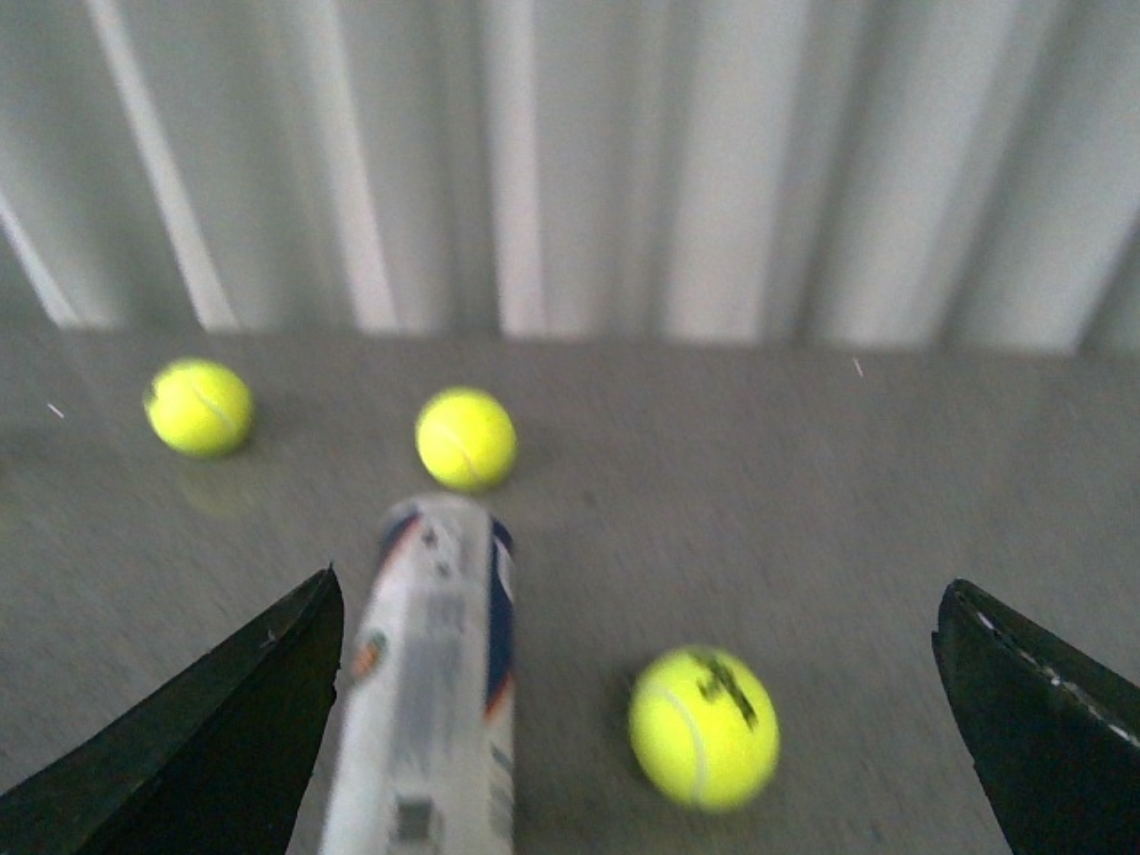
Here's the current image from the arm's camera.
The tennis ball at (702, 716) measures 7.1 cm across.
